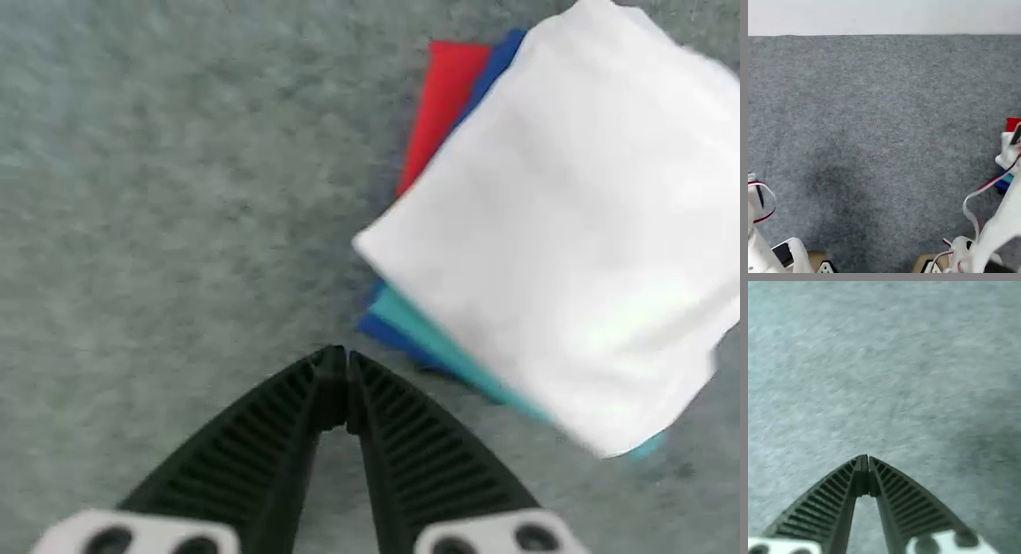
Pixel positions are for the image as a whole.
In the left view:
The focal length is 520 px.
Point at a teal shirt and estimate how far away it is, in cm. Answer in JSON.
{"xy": [427, 332], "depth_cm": 23.4}
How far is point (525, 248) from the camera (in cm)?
23.6
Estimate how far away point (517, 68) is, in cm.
24.1
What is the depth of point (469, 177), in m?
0.245
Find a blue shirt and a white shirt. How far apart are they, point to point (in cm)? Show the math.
Blue shirt: pixel (501, 58), depth ≈ 25.5 cm
White shirt: pixel (542, 196), depth ≈ 23.7 cm
Offset across the image ≈ 7.2 cm
Depth offset = 25.5 − 23.7 = 1.8 cm
Total distance = √(offset across the image² + depth offset²) = √(7.2² + 1.8²) = 7.4 cm
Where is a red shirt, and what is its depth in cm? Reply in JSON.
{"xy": [447, 92], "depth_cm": 27.1}
